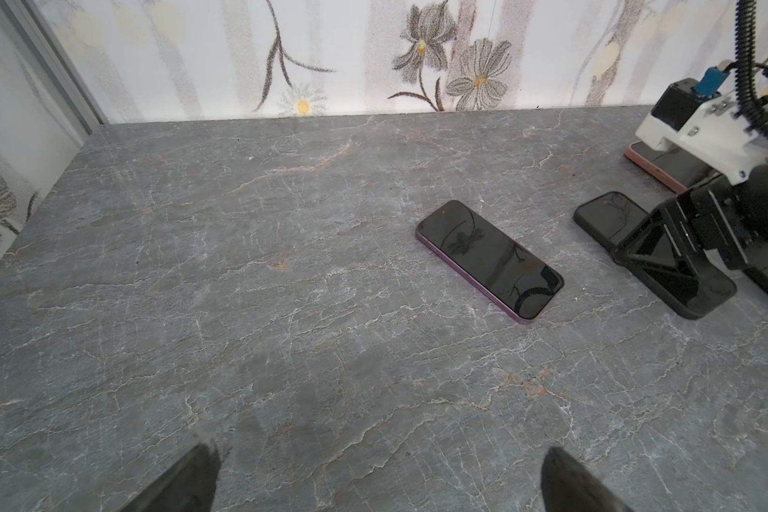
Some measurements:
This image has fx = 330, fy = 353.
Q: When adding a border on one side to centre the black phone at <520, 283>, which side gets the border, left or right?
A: right
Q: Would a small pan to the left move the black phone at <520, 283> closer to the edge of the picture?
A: yes
